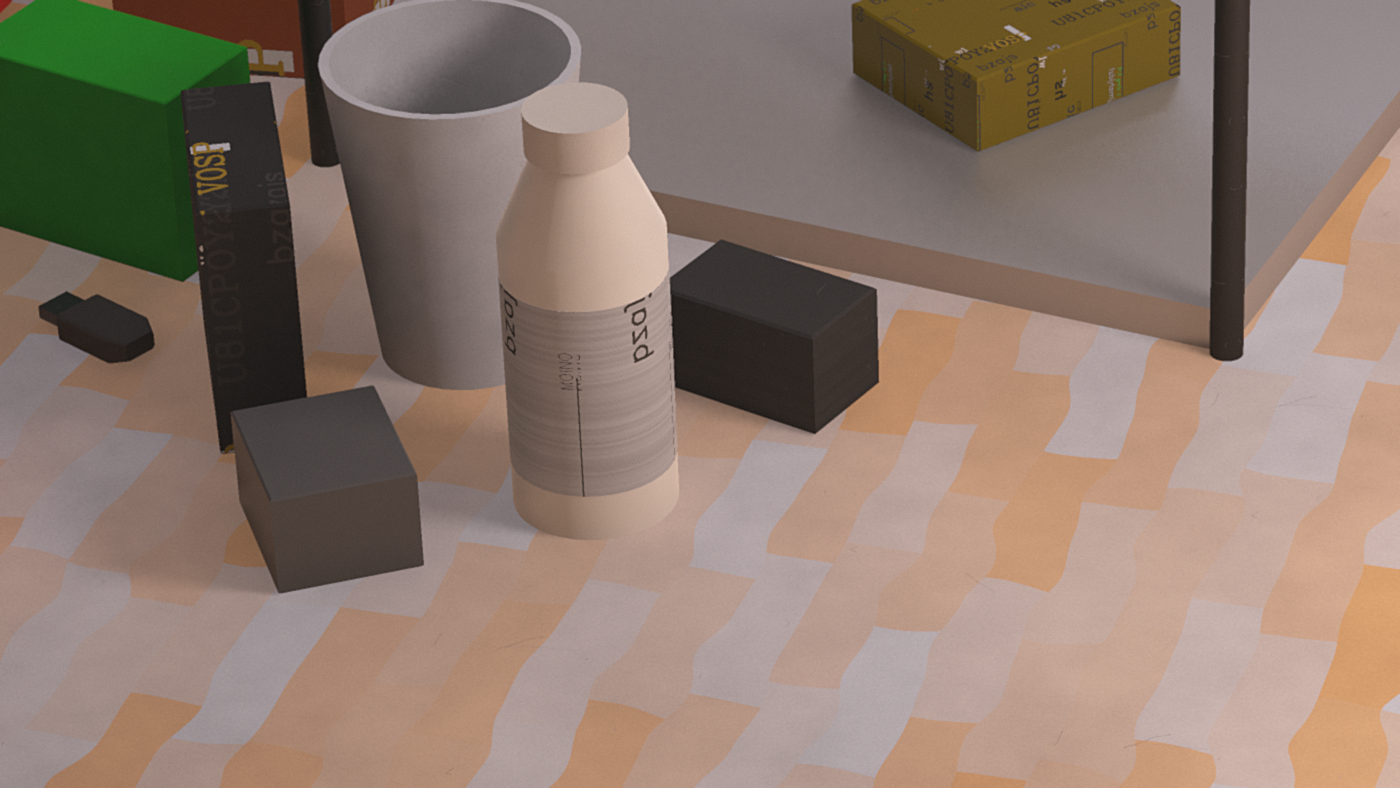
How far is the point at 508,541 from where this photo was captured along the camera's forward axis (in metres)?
1.539

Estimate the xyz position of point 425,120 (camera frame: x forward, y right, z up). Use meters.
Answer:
(1.550, -0.080, 0.080)

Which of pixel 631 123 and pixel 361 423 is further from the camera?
pixel 631 123

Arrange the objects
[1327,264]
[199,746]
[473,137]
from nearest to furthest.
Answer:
[199,746] < [473,137] < [1327,264]

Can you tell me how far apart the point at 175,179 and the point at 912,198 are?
0.758 ft

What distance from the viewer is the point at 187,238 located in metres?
1.668

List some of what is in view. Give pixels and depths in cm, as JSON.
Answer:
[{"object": "block", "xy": [773, 336], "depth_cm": 157.3}, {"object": "bottle", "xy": [586, 324], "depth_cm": 150.0}]

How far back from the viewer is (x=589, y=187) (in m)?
1.488

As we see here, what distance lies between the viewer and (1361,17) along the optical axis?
176.5cm

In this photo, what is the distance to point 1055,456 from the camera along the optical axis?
156.7 cm

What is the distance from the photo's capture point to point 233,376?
5.155 ft

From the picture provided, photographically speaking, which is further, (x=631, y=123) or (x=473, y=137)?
(x=631, y=123)

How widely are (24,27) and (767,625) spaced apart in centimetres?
35.1

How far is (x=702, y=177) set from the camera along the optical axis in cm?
168.9

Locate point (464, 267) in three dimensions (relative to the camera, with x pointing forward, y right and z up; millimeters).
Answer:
(1583, -70, 38)

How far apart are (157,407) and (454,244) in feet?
0.356

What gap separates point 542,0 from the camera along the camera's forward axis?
1798mm

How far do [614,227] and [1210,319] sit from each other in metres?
0.213
